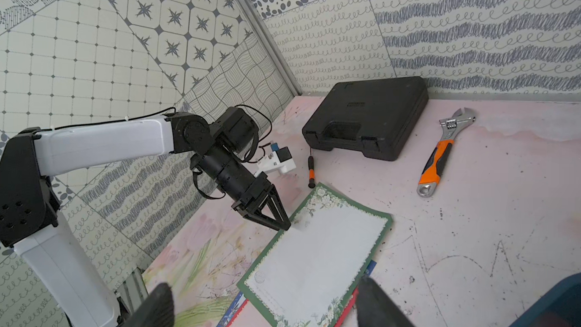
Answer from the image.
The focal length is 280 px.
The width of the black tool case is twenty-two centimetres.
